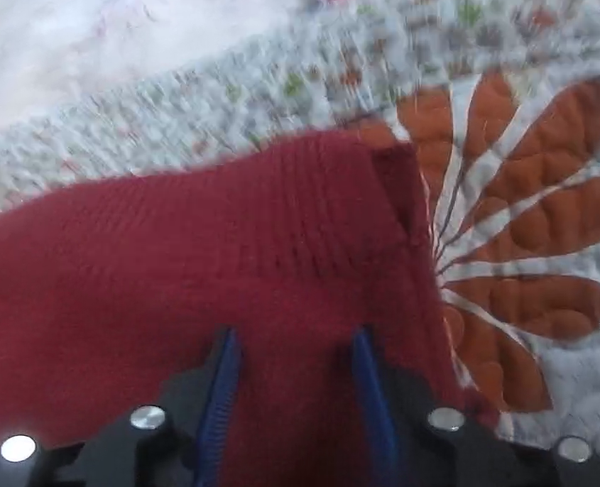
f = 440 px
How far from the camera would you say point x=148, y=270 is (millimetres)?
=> Around 131 mm.
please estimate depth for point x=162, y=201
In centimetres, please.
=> The camera is 14.6 cm from point x=162, y=201.
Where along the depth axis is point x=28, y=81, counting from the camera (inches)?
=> Somewhere near 26.3 in.
